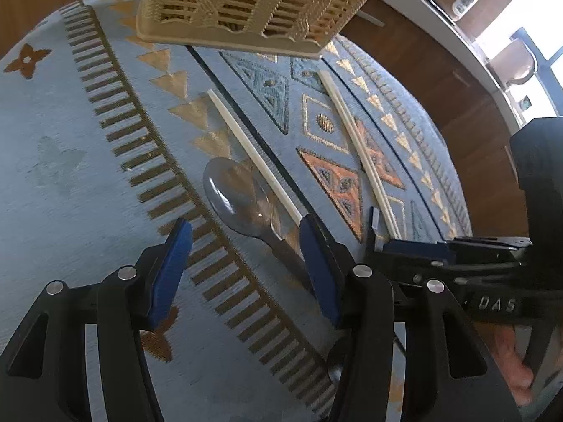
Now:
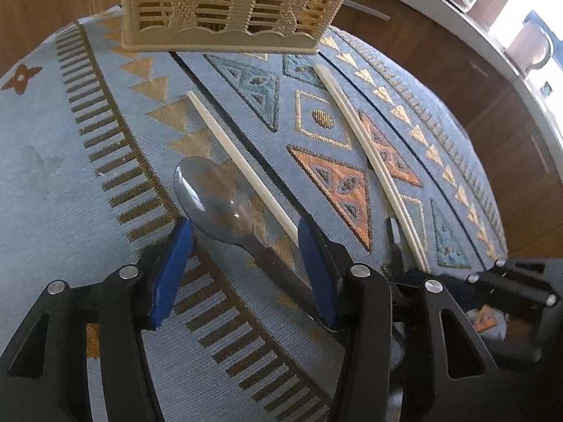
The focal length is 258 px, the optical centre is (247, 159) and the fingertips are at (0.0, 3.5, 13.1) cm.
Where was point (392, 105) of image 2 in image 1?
[383, 113]
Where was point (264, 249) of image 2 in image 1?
[279, 241]
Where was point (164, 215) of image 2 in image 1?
[192, 210]
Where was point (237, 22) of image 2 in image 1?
[256, 25]
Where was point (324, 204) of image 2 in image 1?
[326, 201]
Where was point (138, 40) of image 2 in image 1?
[156, 31]
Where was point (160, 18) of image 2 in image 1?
[181, 12]
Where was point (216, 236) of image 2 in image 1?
[238, 229]
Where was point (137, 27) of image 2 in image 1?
[158, 19]
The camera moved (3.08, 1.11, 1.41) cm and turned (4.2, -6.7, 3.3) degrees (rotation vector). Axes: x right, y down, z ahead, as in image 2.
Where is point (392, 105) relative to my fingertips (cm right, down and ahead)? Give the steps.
Same point in image 1: (383, 113)
Lens distortion: too large to triangulate
Depth ≈ 22.3 cm
Right of the camera ≈ 14.4 cm
Down from the camera ≈ -5.4 cm
Offset = (right, down, depth) − fingertips = (14.4, -5.4, 22.3) − (0.0, 3.5, 13.1) = (14.4, -8.9, 9.2) cm
Would the fingertips close on that exact spot? no
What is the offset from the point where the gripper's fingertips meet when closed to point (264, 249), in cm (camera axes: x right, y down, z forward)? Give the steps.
Same point in image 1: (279, 241)
Lens distortion: small
Corrected for the turn = (279, 241) rotated by (-4.2, 6.7, -3.3) degrees = (317, 262)
Parallax in x = 317 − 264 = 53 px
Pixels from centre = 317 − 247 = 70 px
Depth = (focal length × move right − pixels from centre × move ahead) ÷ parallax = (258 × 3.08 − 70 × 1.41) ÷ 53 = (794.64 − 98.7) ÷ 53 = 695.94 ÷ 53 = 13.1 cm
Right of the camera ≈ 0.9 cm
Down from the camera ≈ 4.8 cm
Offset = (right, down, depth) − fingertips = (0.9, 4.8, 13.1) − (0.0, 3.5, 13.1) = (0.9, 1.3, 0.0) cm
Would the fingertips close on that exact spot? maybe
